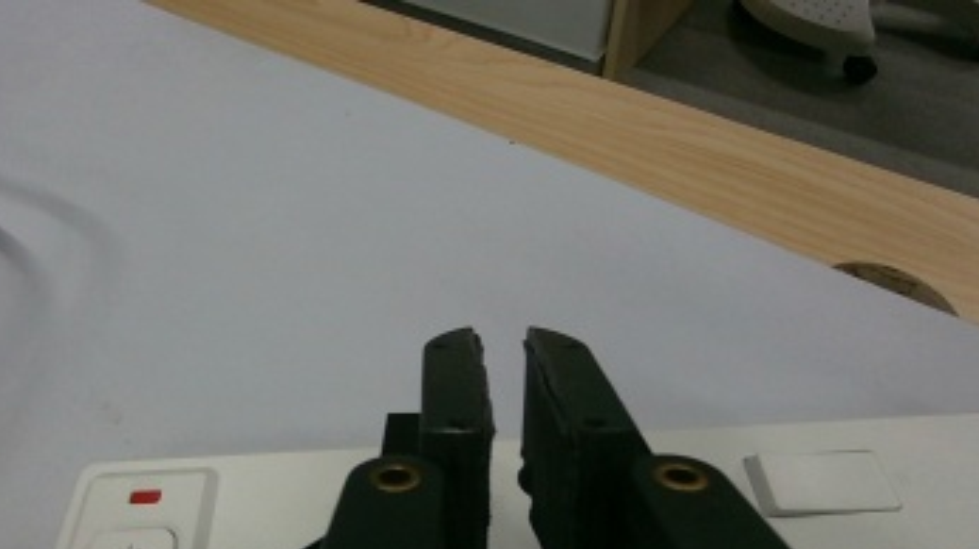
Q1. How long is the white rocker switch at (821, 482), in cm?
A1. 2.9cm

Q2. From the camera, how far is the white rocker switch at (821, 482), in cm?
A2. 13.1cm

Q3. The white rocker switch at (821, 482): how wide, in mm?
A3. 13mm

